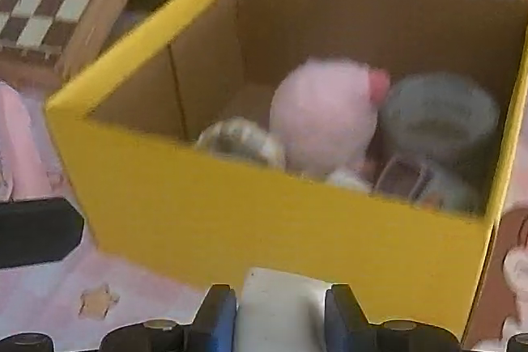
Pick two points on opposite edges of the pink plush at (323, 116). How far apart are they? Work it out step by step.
True size: about 6.8 cm
Edges: (272, 101), (374, 131)
Size in pixels = sqrt((374 - 272)^2 + (131 - 101)^2) = 106 px
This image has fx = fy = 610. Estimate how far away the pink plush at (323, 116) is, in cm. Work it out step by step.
Depth = focal length * true size / size in pixels = 610 * 6.8 / 106 = 39.1 cm
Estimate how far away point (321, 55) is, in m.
0.466
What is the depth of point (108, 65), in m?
0.344
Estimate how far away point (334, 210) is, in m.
0.254
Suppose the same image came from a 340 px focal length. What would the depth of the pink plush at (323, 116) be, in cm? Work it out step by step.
Depth = focal length * true size / size in pixels = 340 * 6.8 / 106 = 21.8 cm
